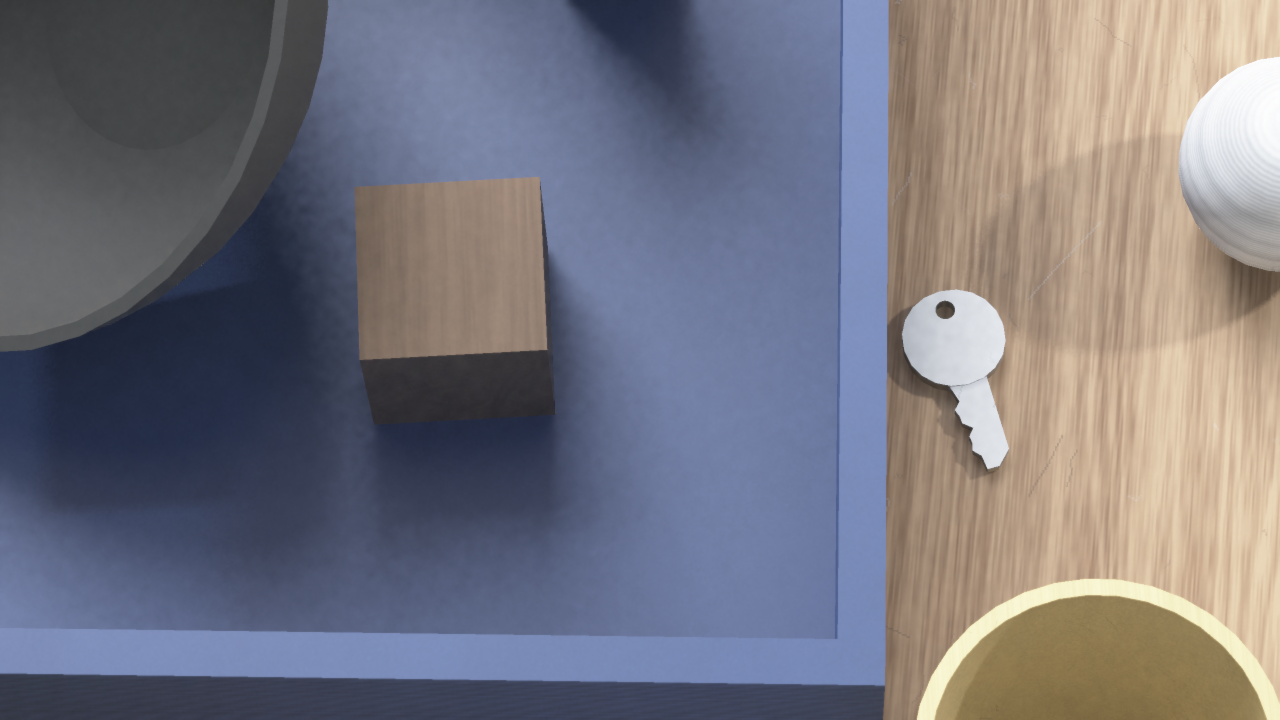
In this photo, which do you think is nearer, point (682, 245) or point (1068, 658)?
point (1068, 658)

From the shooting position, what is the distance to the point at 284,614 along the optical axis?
0.982 meters

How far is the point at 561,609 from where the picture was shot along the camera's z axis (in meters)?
0.981

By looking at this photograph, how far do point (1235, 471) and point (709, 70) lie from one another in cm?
13.6

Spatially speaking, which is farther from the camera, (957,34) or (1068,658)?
(957,34)

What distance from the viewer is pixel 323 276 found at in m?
1.008

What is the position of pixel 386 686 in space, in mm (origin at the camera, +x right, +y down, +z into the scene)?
(-46, 59, 906)

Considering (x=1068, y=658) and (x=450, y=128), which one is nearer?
(x=1068, y=658)

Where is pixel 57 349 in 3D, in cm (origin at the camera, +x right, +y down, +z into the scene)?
(-11.7, -0.2, 100.3)

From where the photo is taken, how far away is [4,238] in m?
1.004

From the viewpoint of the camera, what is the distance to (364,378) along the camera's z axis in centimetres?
97.1

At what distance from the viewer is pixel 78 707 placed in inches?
36.33

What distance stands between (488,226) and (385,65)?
6.7cm

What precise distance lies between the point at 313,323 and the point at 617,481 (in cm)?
7.0

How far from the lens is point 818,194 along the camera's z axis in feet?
3.317

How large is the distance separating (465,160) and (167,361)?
2.90 inches

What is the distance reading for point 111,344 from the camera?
1.004m
